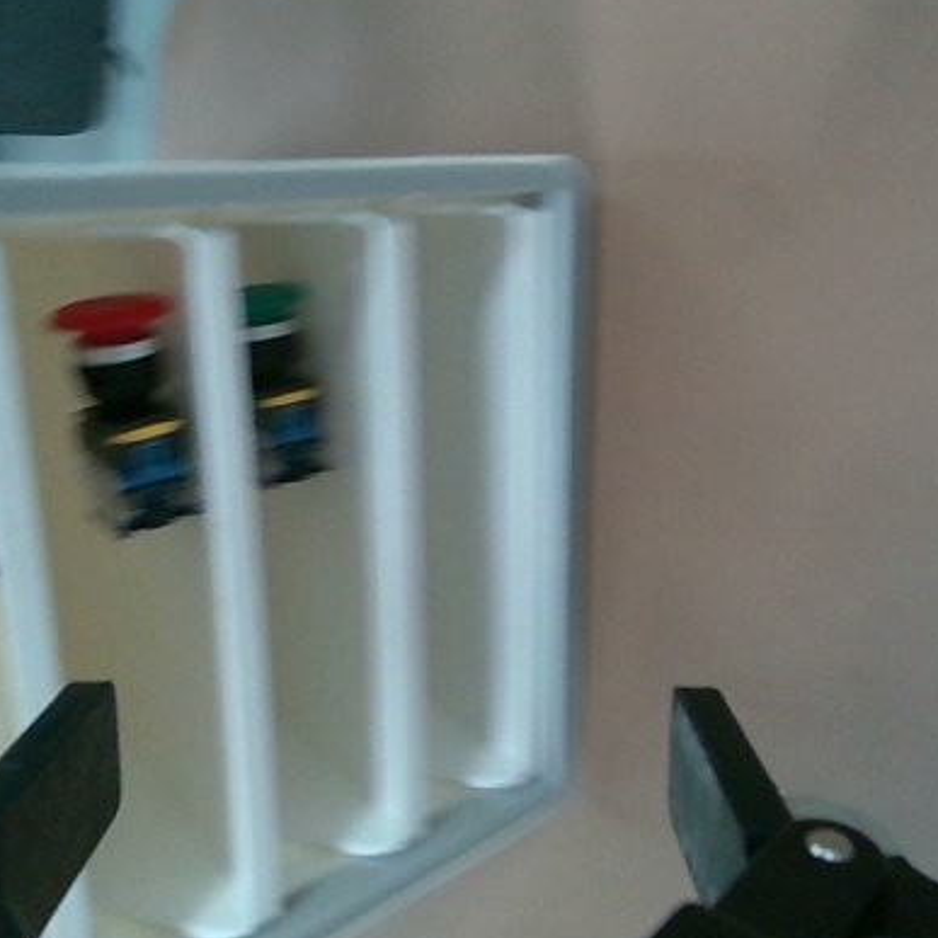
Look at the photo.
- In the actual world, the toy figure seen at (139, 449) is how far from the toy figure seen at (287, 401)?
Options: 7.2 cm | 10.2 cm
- 7.2 cm
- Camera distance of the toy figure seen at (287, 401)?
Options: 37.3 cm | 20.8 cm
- 37.3 cm
